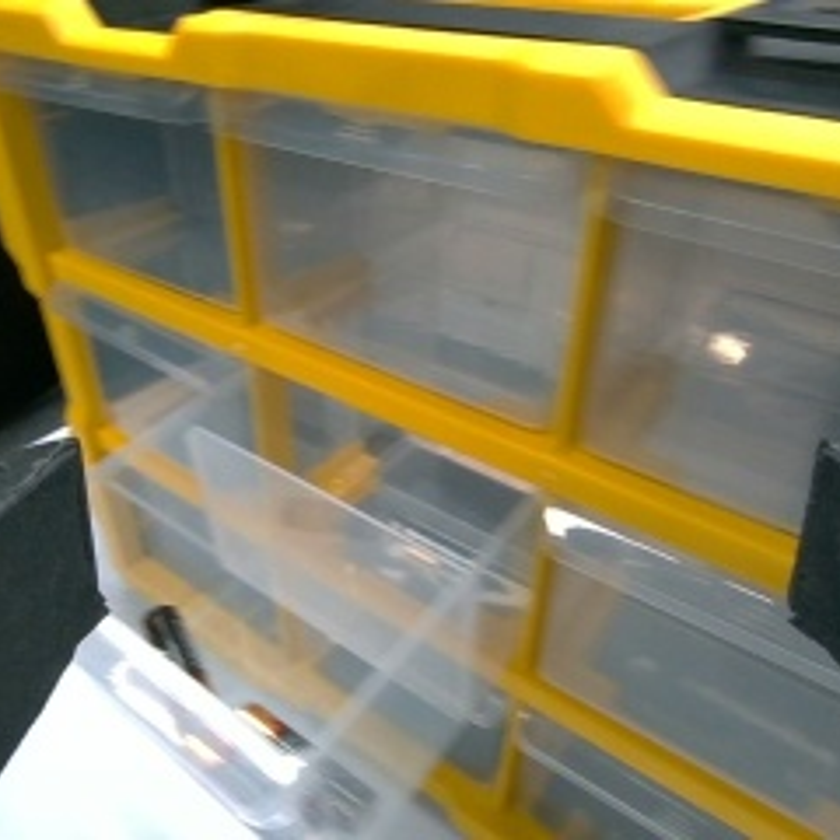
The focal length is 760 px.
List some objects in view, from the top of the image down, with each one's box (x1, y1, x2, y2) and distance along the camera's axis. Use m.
clear plastic drawer: [234, 98, 584, 427]; 0.207 m
clear plastic drawer: [49, 284, 252, 441]; 0.340 m
clear plastic drawer: [94, 378, 536, 836]; 0.275 m
clear plastic drawer: [518, 714, 746, 840]; 0.282 m

